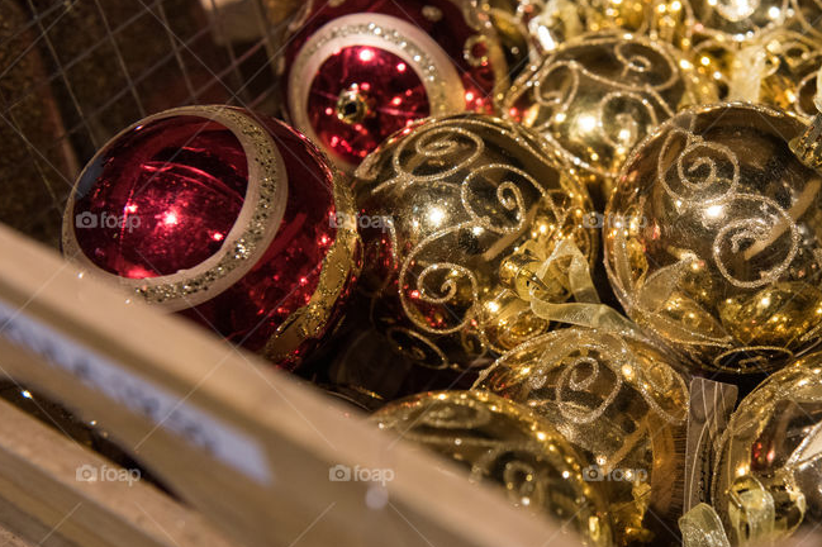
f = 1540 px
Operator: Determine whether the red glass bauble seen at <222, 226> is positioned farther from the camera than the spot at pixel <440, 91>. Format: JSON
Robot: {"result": false}
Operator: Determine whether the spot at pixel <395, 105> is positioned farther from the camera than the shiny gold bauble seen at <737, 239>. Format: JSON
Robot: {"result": true}
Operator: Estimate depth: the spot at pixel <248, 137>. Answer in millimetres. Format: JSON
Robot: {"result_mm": 442}
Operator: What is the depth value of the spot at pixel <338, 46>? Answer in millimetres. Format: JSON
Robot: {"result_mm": 514}
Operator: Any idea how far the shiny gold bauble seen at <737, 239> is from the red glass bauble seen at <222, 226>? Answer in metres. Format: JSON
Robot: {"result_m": 0.145}
